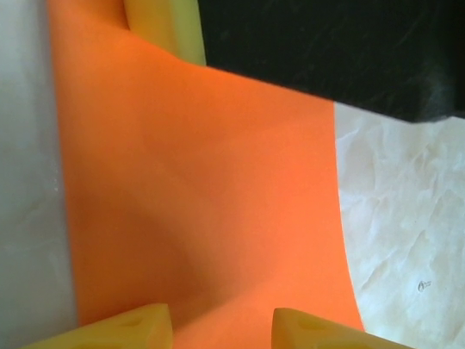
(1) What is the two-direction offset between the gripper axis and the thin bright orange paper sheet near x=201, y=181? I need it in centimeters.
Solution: It's 1 cm left and 3 cm up in the gripper's frame.
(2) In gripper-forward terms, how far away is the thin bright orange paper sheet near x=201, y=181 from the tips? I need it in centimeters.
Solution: 2 cm more.
